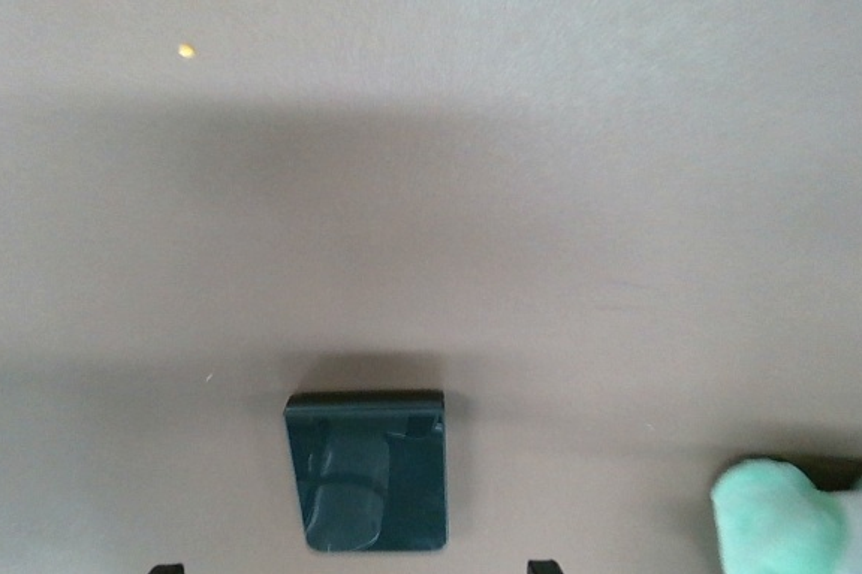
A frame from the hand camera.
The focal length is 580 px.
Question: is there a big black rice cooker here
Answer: no

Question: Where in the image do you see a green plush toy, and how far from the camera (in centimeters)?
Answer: 796,552, 21.7 centimetres

